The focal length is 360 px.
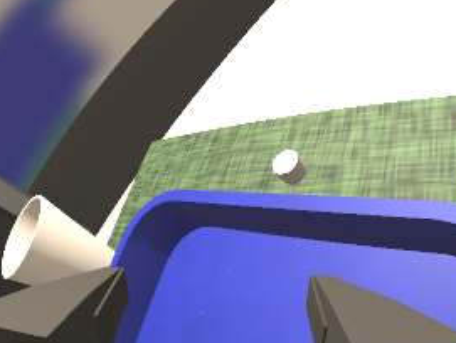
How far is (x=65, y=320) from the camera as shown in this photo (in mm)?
74

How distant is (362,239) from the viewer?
16.0 cm

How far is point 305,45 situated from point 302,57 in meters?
0.017

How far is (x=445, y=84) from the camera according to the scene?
191 millimetres

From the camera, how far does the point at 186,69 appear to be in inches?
110.09

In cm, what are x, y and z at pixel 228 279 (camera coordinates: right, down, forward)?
(-0.1, 6.6, 21.0)

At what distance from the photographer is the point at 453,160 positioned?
16.1 centimetres

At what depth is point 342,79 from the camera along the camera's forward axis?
0.251 m

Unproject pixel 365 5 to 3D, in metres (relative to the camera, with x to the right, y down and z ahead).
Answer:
(0.123, -0.155, 0.286)

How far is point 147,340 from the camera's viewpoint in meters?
0.223

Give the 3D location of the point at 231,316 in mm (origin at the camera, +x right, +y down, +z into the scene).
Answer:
(1, 84, 193)

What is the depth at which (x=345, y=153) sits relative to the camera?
210 millimetres

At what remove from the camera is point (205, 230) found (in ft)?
0.803

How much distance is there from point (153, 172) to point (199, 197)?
0.146 meters
